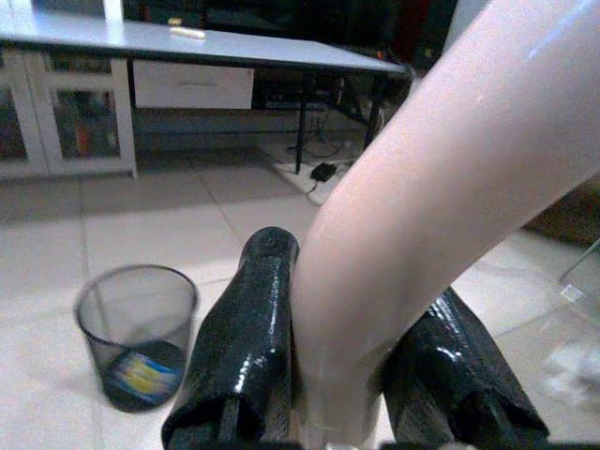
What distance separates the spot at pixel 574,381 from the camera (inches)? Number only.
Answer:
39.2
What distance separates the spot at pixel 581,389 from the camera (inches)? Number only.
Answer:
38.5
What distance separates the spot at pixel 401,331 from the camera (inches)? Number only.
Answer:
2.4
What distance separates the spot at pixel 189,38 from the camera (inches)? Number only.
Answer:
46.6
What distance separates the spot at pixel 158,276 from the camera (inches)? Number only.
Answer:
32.3
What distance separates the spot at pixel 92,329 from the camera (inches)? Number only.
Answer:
29.9
